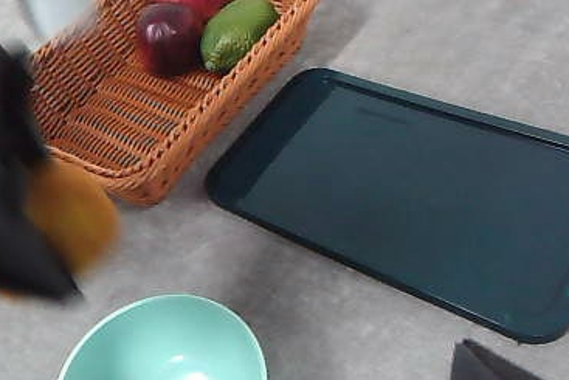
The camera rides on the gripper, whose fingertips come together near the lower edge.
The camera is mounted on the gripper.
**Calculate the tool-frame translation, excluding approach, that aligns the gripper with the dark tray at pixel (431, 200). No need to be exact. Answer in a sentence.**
The in-plane displacement from the gripper axis to the dark tray at pixel (431, 200) amounts to 16 centimeters to the right and 11 centimeters down.

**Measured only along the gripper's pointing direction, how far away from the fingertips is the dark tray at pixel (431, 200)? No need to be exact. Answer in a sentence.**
The fingertips would come level with the dark tray at pixel (431, 200) after a forward move of 34 centimeters.

